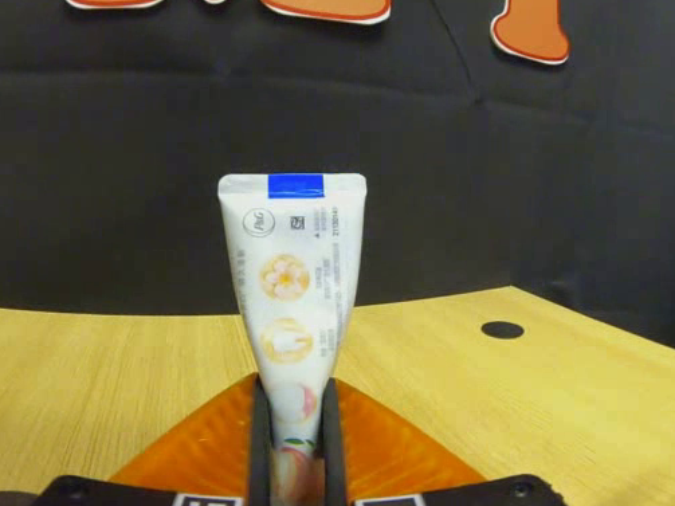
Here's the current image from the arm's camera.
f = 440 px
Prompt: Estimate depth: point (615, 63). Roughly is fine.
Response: Approximately 67 centimetres.

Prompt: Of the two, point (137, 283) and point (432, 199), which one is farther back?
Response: Point (432, 199).

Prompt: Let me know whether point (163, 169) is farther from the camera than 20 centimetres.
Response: Yes.

